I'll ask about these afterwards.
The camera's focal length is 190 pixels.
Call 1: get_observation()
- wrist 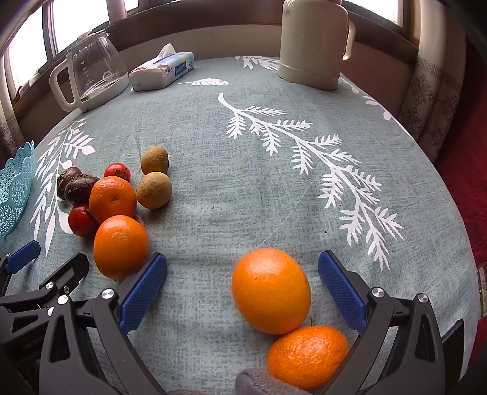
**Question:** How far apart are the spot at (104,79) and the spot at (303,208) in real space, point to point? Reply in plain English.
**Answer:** The distance separating the spot at (104,79) and the spot at (303,208) is roughly 19.4 in.

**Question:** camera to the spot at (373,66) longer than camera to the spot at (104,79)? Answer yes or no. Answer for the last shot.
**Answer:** yes

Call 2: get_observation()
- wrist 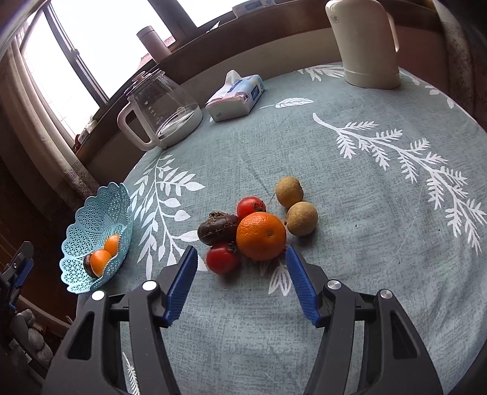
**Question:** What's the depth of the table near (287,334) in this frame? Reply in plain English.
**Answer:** The distance between the lens and the table near (287,334) is 4.2 in.

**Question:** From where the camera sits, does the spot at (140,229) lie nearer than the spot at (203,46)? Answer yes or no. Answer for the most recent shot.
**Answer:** yes

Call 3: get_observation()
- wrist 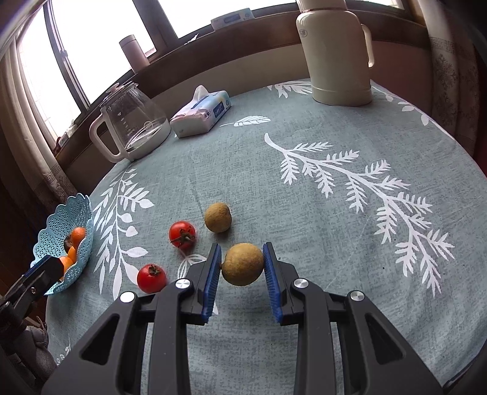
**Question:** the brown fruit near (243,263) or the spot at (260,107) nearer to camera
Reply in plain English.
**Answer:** The brown fruit near (243,263) and the spot at (260,107) differ in depth, and the closer of them is the brown fruit near (243,263).

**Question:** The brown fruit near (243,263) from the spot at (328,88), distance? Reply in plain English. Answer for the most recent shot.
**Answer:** As the crow flies, the brown fruit near (243,263) to the spot at (328,88) is 12.6 in.

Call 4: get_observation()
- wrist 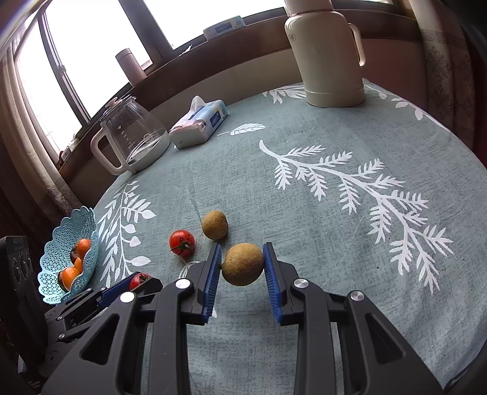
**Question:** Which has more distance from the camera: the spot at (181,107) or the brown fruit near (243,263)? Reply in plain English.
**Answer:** Out of the brown fruit near (243,263) and the spot at (181,107), the one further from the camera is the spot at (181,107).

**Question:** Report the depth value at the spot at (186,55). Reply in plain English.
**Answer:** The distance between the lens and the spot at (186,55) is 17.0 in.

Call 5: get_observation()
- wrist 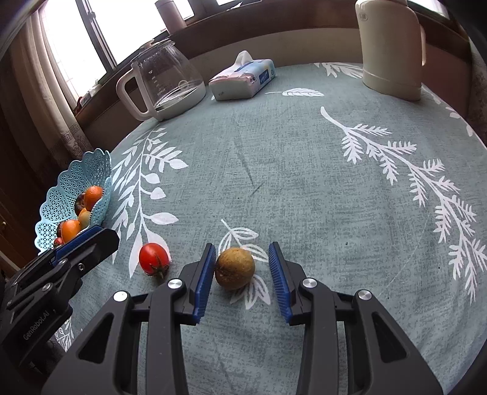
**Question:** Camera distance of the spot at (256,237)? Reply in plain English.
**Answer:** The depth at the spot at (256,237) is 5.4 in.

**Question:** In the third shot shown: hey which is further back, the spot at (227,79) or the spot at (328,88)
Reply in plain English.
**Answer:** Looking at the spot at (227,79) and the spot at (328,88), the one further back is the spot at (227,79).

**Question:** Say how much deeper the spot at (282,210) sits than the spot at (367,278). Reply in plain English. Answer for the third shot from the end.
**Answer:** The range offset of the spot at (282,210) beyond the spot at (367,278) is 2.6 in.

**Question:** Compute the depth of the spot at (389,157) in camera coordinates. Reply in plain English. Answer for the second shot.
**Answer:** Looking through the camera, the spot at (389,157) is about 5.8 in away.

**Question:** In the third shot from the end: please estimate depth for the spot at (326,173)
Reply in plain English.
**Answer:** The distance from the camera to the spot at (326,173) is 6.9 in.

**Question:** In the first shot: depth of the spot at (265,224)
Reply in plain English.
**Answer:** The camera's distance to the spot at (265,224) comes out to 4.9 in.

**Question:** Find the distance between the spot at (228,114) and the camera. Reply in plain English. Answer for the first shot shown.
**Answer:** In camera coordinates, the spot at (228,114) has a depth of 8.0 in.

